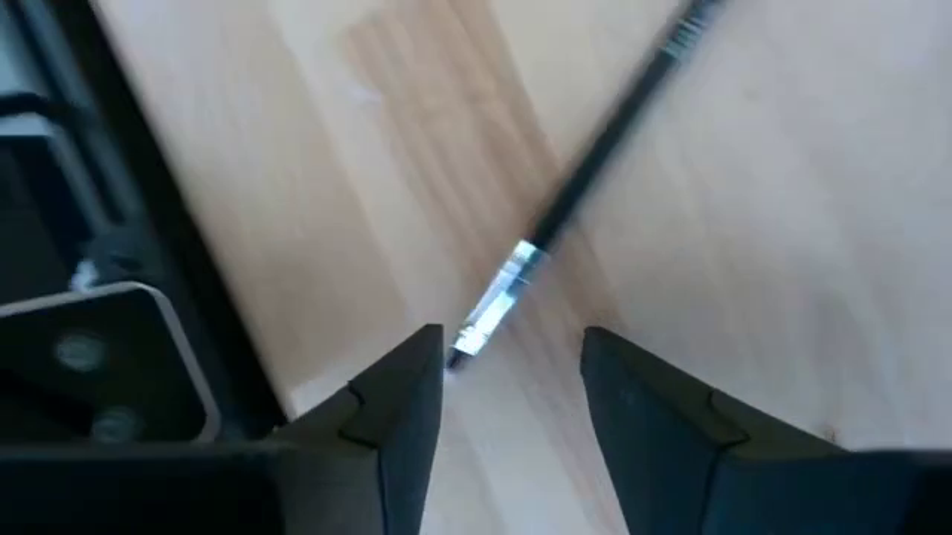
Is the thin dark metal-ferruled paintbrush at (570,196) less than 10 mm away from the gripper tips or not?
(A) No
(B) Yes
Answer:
A
